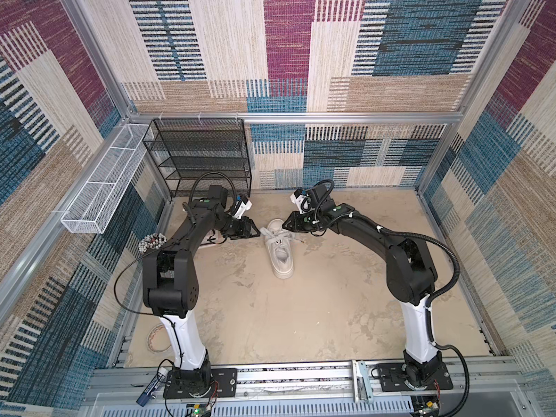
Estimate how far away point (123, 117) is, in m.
0.93
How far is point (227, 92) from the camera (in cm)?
90.2
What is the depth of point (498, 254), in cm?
82.4
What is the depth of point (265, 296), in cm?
91.6
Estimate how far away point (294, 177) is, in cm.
121.3
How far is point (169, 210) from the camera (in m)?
1.20
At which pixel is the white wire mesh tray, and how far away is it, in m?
(90, 211), 0.712 m
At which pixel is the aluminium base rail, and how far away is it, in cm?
(475, 378), 75.2 cm
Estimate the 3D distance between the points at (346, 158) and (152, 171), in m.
0.83
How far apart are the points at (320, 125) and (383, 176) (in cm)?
40.9
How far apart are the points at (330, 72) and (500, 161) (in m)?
0.59
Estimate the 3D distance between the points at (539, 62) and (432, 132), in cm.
38.9
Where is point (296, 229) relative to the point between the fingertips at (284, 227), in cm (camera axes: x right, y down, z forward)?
3.9, 0.3, -10.6
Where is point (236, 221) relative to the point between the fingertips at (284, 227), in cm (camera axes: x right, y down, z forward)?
-15.1, -2.2, -11.3
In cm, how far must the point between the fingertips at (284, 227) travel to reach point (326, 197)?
22.9
